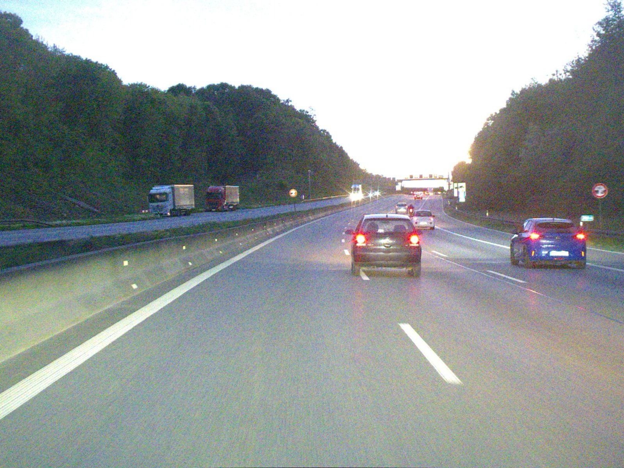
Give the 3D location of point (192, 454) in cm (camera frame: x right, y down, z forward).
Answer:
(-76, 139, 846)

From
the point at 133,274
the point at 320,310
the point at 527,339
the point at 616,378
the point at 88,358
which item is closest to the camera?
the point at 616,378

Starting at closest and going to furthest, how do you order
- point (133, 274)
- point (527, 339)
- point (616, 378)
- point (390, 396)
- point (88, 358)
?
point (390, 396), point (616, 378), point (88, 358), point (527, 339), point (133, 274)

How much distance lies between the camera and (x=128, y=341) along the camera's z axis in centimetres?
1534

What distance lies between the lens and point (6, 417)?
32.1 ft

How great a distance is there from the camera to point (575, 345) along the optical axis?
620 inches

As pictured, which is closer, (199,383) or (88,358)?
(199,383)

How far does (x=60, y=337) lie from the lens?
50.1 feet

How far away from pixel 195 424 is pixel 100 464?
1594mm

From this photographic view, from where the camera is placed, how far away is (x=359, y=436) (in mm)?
9173

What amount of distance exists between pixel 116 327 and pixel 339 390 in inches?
246

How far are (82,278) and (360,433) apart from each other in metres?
9.18

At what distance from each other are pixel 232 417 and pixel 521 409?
2361mm

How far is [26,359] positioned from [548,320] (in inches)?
336

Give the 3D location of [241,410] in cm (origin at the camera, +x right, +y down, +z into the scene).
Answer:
(-54, 135, 1029)

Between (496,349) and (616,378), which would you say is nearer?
(616,378)

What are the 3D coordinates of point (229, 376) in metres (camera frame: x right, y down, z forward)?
(-0.76, 1.30, 12.31)

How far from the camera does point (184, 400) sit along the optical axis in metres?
10.8

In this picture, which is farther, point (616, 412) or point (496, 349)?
point (496, 349)

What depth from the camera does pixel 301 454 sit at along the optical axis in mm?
8539

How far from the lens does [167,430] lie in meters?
9.35

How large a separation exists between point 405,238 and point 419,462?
68.7 feet

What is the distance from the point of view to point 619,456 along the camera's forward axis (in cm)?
841
